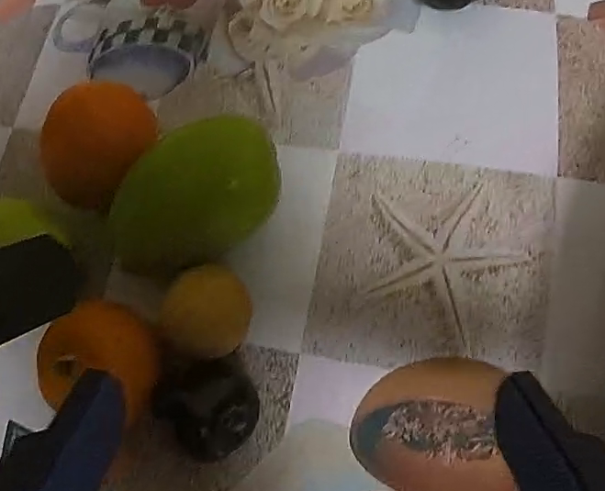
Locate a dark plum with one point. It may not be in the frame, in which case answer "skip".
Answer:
column 208, row 407
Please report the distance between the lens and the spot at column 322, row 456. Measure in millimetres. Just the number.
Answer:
145
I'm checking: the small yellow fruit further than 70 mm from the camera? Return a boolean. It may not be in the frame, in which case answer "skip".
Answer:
true
